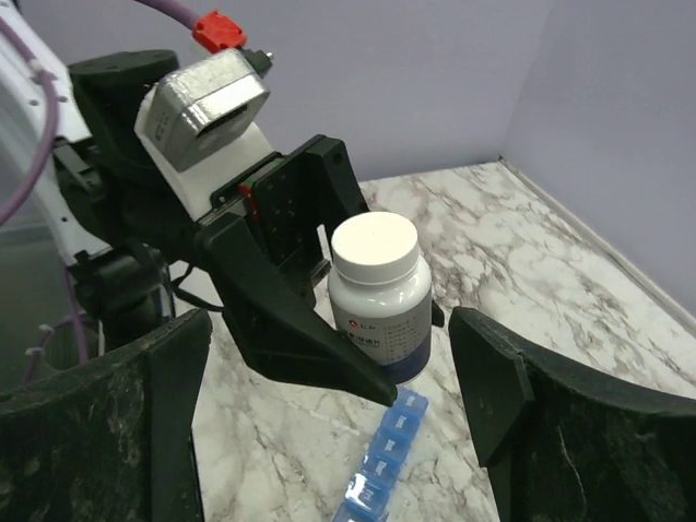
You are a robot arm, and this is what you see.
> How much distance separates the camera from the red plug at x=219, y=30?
Roughly 0.188 metres.
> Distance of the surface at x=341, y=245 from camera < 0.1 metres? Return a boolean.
False
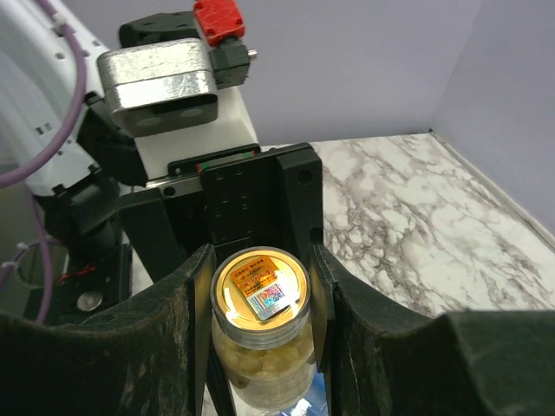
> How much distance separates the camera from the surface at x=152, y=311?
Roughly 0.078 metres.
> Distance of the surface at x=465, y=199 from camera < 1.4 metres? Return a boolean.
True
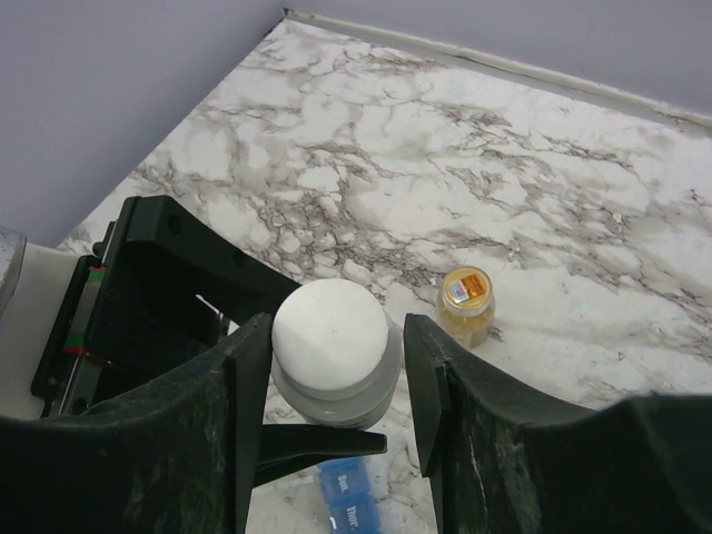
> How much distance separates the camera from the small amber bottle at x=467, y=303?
Roughly 0.343 metres.
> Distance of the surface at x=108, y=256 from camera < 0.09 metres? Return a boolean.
False
